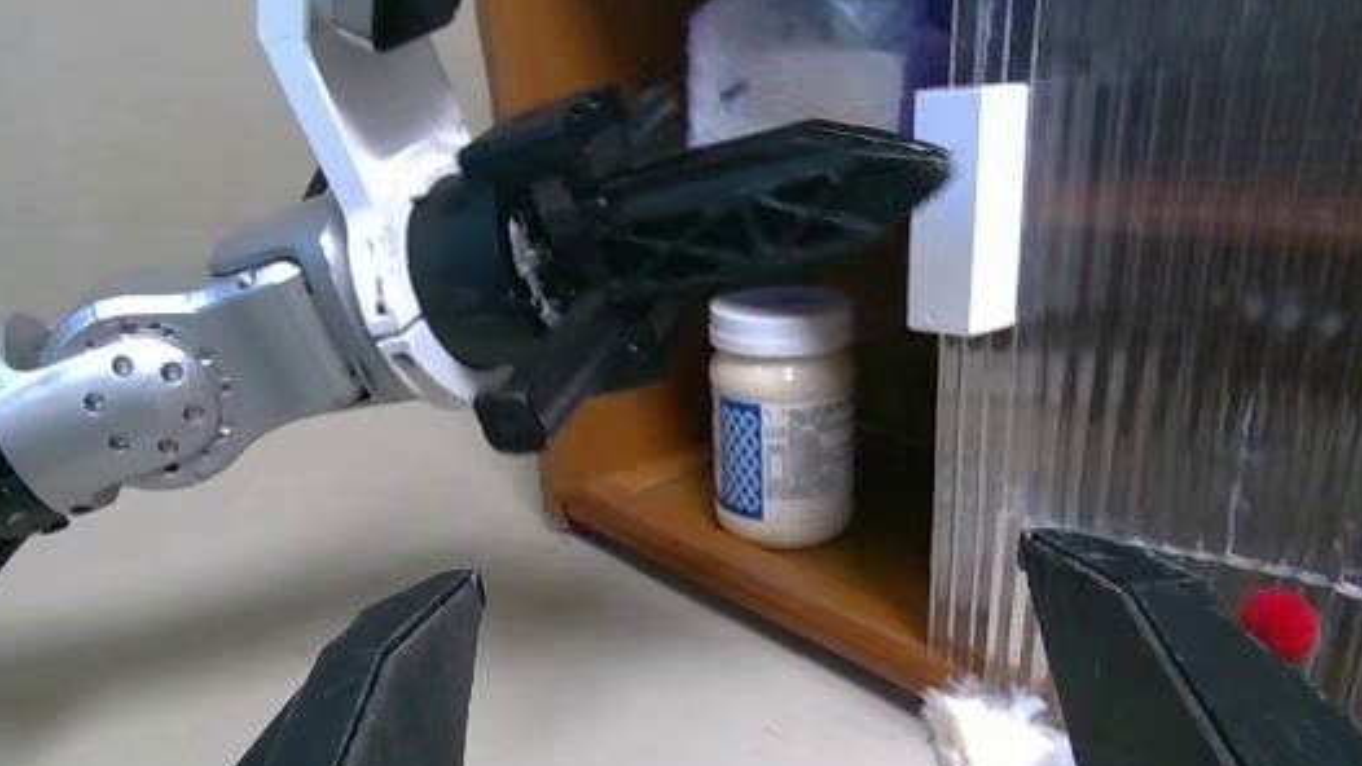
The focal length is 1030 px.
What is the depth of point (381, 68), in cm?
22.9
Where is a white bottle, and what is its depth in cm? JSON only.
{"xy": [783, 420], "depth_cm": 35.8}
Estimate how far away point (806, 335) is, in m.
0.347
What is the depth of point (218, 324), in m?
0.257
